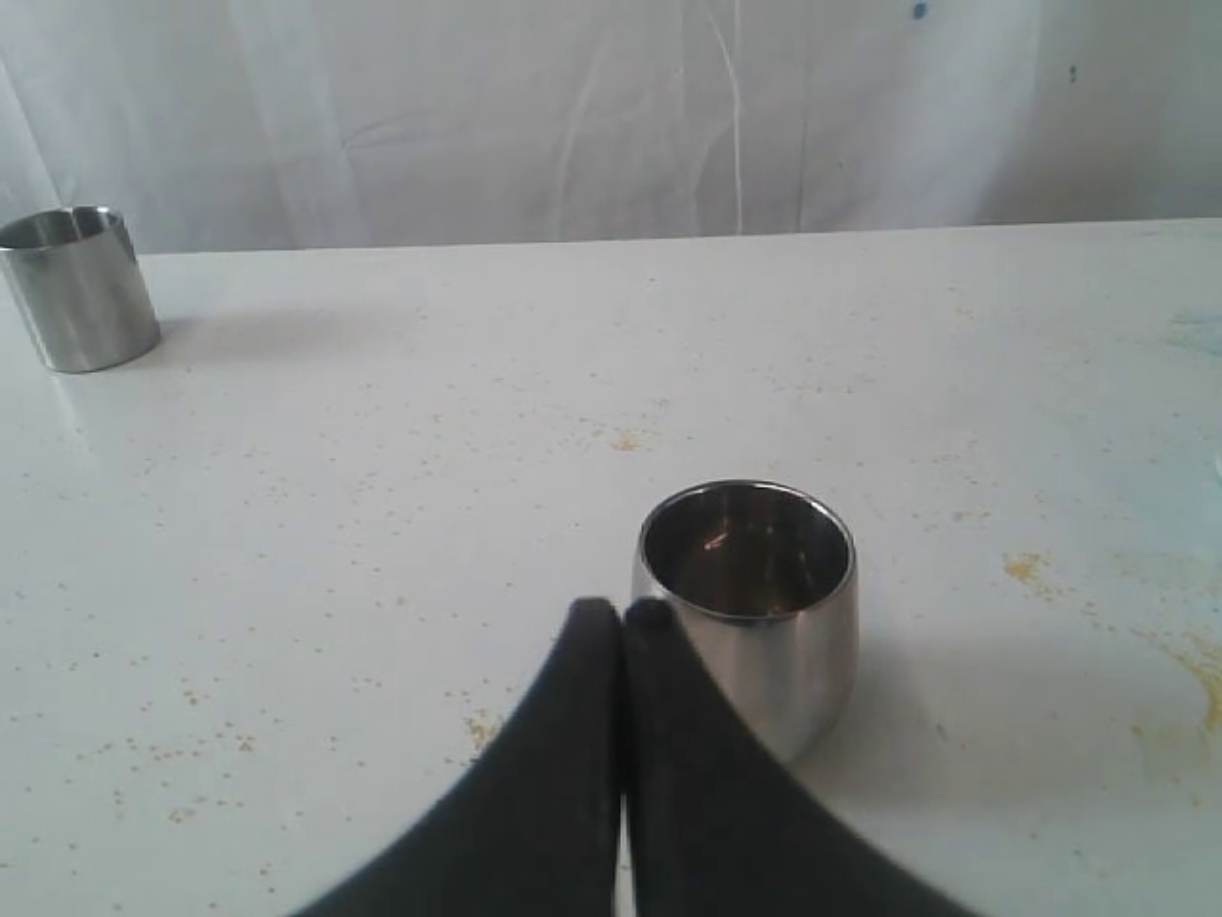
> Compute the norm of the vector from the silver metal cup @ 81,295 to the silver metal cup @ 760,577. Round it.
Around 43 centimetres
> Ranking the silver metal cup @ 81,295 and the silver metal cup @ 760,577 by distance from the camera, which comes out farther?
The silver metal cup @ 81,295
